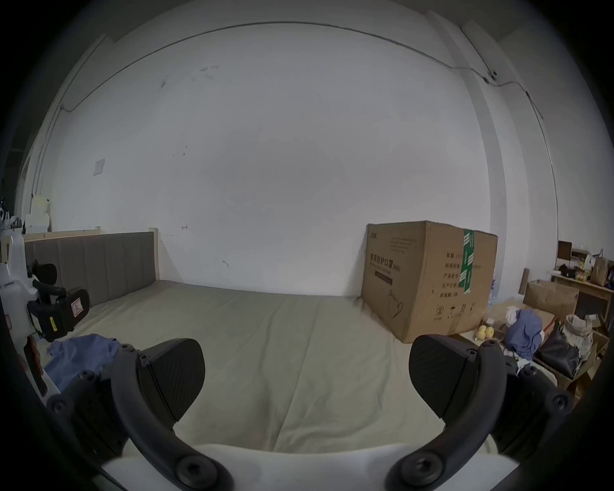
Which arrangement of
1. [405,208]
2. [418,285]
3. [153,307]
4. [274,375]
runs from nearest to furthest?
[274,375] < [418,285] < [153,307] < [405,208]

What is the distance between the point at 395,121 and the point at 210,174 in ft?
4.693

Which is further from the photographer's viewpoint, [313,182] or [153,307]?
[313,182]

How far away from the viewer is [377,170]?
3.789 ft

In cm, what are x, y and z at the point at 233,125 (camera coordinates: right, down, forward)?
(-52.5, -85.6, 107.5)

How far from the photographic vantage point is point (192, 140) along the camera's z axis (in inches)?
41.80

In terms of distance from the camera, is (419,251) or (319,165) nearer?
(419,251)

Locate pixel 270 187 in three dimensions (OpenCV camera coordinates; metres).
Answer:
(-0.232, -0.368, 1.134)

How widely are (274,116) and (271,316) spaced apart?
4.162ft

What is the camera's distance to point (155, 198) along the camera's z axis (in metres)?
1.077

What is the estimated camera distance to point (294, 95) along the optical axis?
1077 millimetres

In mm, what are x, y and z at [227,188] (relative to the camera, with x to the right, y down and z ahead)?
(-523, -376, 1116)

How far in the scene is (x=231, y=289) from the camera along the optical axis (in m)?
1.171

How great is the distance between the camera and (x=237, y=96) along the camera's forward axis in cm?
105.0

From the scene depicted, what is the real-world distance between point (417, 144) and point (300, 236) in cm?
117.0

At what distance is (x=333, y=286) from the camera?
121.0 cm

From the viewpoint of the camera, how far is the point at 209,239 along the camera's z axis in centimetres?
113.5

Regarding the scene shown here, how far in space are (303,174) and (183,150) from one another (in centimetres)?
94.0

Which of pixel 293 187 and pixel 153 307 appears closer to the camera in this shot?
pixel 153 307

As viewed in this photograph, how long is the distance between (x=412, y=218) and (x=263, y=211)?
40.82 inches

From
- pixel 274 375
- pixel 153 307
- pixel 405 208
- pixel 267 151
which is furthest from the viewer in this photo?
pixel 405 208

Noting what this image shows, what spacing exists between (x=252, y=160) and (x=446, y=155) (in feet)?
5.091

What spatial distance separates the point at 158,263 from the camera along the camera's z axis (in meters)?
1.112
